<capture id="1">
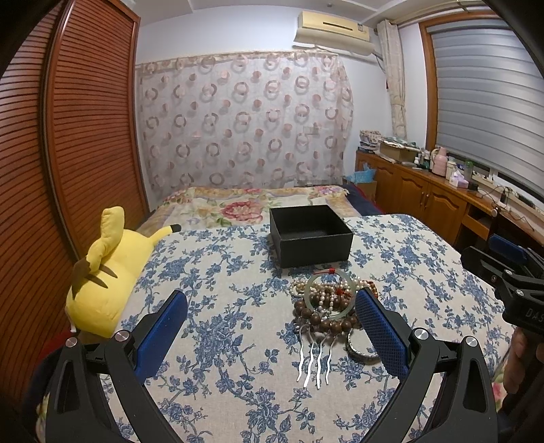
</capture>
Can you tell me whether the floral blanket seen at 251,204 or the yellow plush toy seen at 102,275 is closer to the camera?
yellow plush toy

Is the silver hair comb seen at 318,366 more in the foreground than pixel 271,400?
No.

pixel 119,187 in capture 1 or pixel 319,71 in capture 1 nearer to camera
pixel 119,187 in capture 1

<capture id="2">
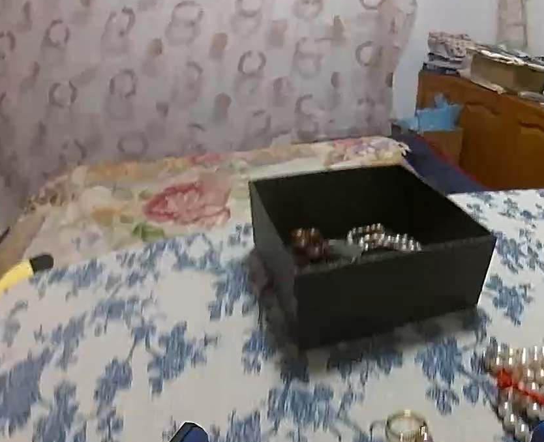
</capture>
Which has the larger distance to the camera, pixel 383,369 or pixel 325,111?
pixel 325,111

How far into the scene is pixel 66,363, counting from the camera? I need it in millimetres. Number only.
229

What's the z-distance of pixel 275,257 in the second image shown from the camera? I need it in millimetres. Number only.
241

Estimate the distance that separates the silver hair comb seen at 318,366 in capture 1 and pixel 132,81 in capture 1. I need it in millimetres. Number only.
1554

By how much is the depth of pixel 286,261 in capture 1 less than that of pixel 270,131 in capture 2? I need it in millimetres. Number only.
1810

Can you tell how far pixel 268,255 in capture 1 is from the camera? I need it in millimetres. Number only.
388

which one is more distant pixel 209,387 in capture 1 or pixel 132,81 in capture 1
pixel 132,81 in capture 1

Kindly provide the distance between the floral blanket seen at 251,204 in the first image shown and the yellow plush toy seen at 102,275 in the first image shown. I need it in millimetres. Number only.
1024

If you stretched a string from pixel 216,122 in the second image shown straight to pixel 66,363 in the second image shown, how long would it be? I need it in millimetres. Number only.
1941

